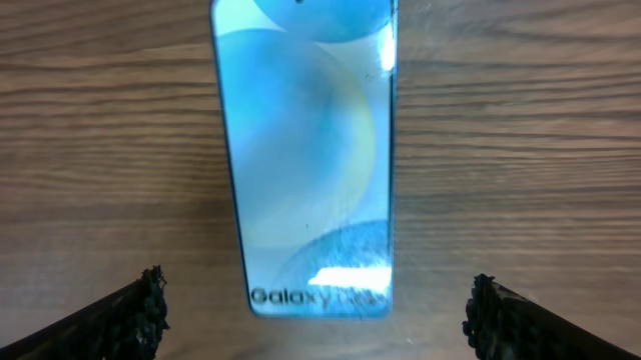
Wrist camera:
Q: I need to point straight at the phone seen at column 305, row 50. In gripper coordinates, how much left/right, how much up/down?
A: 0.006 m to the left, 0.062 m up.
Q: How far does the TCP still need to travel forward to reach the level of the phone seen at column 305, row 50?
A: 0.071 m.
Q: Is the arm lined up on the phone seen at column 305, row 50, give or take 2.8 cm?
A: Nope.
